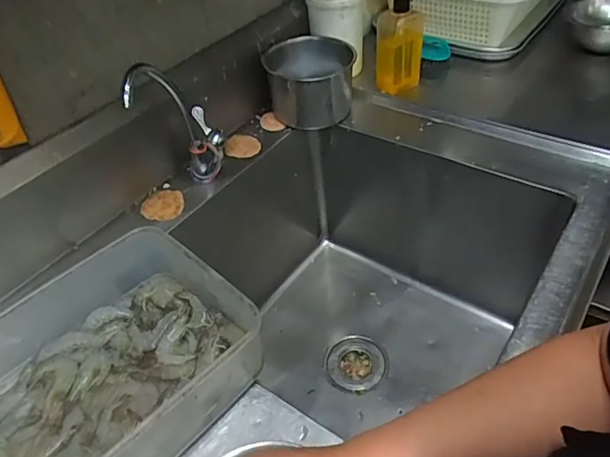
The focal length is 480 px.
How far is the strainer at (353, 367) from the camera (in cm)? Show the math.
Opposite edges: (325, 364), (386, 363)
True span ≈ 12.3 cm
Span in pixels = √((386 - 325)² + (364 - 363)²) = 61 px
Depth = focal length · true span / span in pixels = 480 · 12.3 / 61 = 96.8 cm
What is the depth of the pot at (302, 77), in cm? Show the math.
Opposite edges: (260, 58), (356, 58)
True span ≈ 18.9 cm
Span in pixels = 356 - 260 = 96 px
Depth = focal length · true span / span in pixels = 480 · 18.9 / 96 = 94.5 cm
